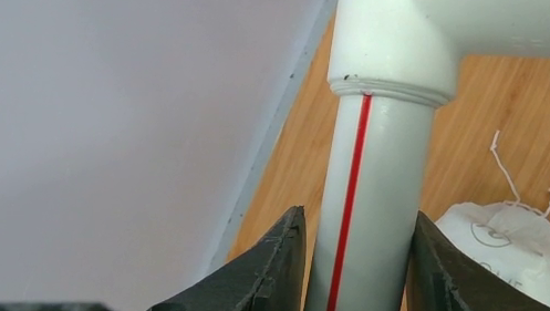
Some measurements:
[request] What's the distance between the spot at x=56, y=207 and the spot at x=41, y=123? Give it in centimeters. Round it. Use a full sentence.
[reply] The estimated distance from the spot at x=41, y=123 to the spot at x=56, y=207 is 10 centimeters.
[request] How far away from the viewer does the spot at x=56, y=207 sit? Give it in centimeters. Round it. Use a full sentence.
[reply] From the lens, the spot at x=56, y=207 is about 53 centimeters away.
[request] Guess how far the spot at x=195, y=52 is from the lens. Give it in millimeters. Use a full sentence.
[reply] The estimated depth of the spot at x=195, y=52 from the camera is 551 millimeters.
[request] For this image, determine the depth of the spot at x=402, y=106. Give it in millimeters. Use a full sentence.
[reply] The z-distance from the camera to the spot at x=402, y=106 is 110 millimeters.
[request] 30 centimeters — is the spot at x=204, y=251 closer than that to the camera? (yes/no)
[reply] no
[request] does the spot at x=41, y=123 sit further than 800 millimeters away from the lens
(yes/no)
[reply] no
